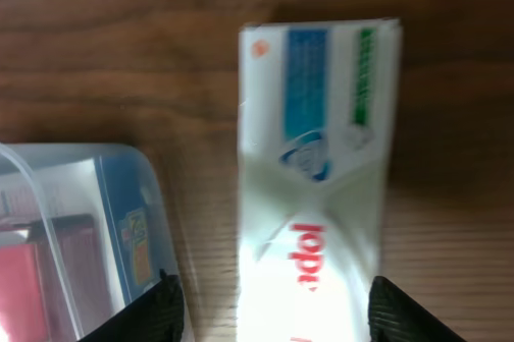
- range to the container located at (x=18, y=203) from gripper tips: 14.4 cm.
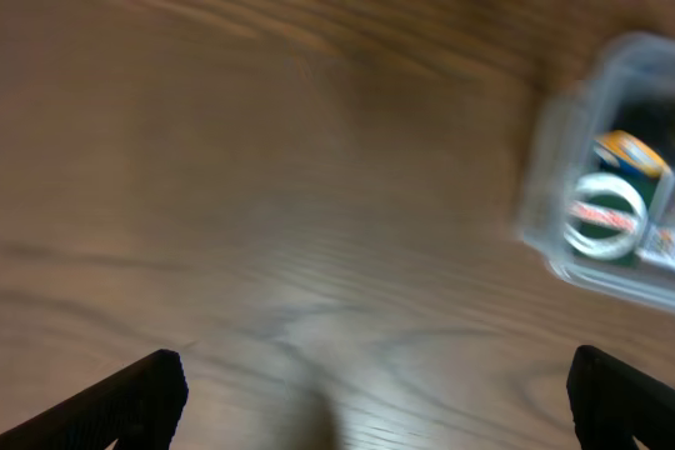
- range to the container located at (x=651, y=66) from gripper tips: 22.5 cm.
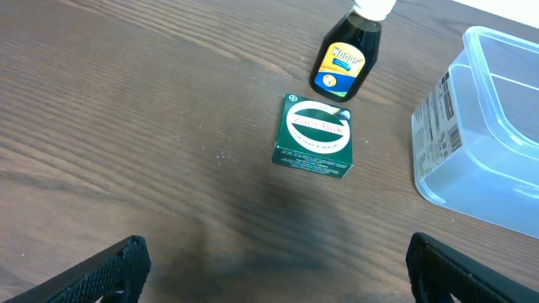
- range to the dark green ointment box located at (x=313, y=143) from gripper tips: 13.9 cm.
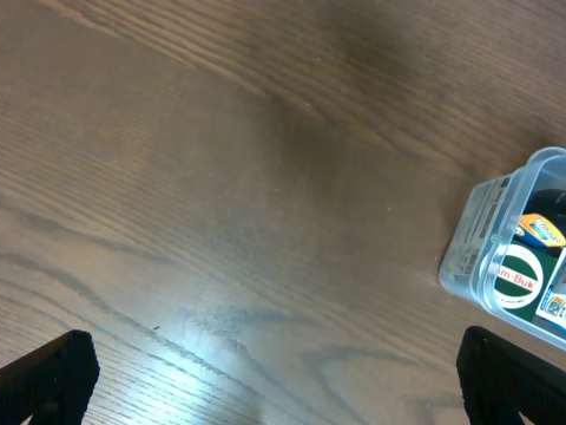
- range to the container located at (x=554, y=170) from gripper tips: 30.2 cm.
